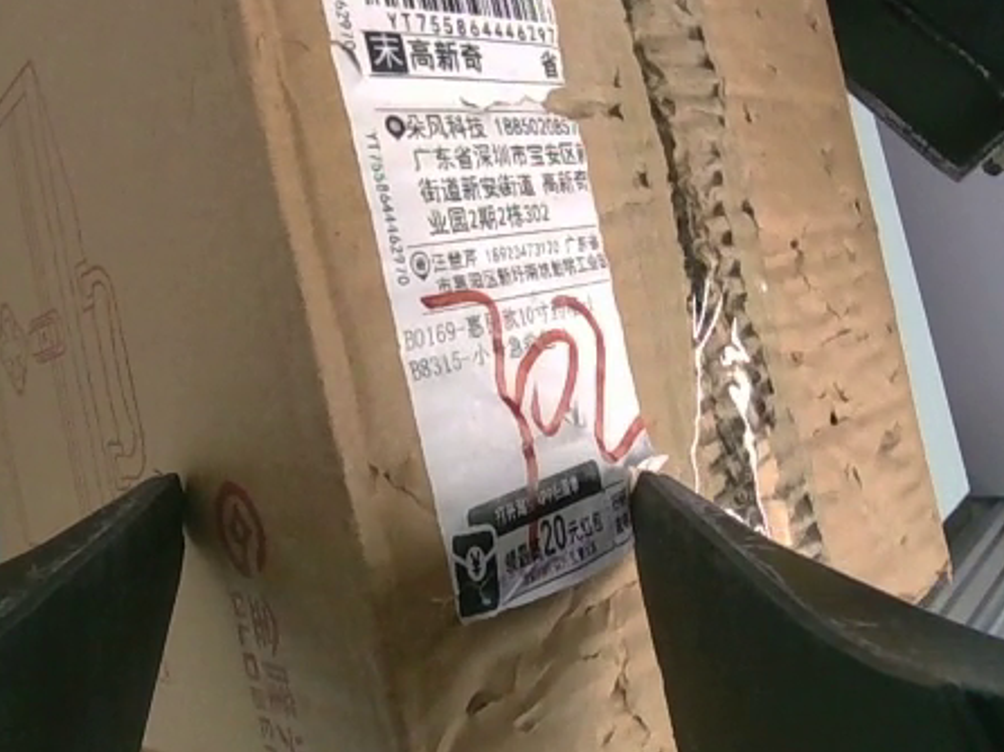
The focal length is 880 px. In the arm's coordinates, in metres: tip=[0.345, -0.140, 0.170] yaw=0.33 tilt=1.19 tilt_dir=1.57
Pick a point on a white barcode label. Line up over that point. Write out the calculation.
White barcode label: at (487, 208)
Where the gripper would land: (402, 513)
Error right in the image ~ -0.006 m, after correcting for the viewing angle (in raw pixels, the point is right of the landing spot)
Error up in the image ~ 0.044 m
Image right, in the arm's axes = (cos(yaw), sin(yaw)) = (cos(0.33), sin(0.33)) = (0.946, 0.324)
Image up, in the arm's axes = (-sin(yaw), cos(yaw)) = (-0.324, 0.946)
Move = error right * image right + error up * image up = -0.006 * (0.946, 0.324) + 0.044 * (-0.324, 0.946) = (-0.020, 0.040) m
New position = tip + move = (0.345, -0.140) + (-0.020, 0.040) = (0.325, -0.100) m
Distance to move = sqrt((-0.020)**2 + 0.040**2) = 0.045 m
Lined up before the move (within 0.02 m)? 0.045 >= 0.02, so no
